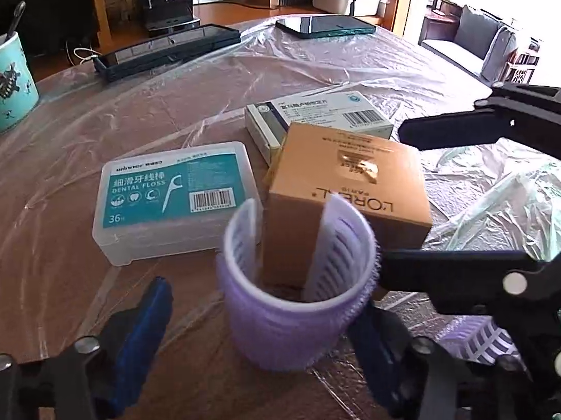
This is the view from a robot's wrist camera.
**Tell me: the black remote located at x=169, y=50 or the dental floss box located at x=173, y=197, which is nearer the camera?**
dental floss box

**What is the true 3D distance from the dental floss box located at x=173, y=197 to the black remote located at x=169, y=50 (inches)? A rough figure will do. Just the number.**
9

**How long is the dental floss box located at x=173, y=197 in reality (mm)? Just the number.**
79

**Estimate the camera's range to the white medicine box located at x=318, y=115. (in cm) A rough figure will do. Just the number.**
20

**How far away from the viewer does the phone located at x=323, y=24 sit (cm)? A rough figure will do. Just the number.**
37

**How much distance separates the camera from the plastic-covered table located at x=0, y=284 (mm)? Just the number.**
133

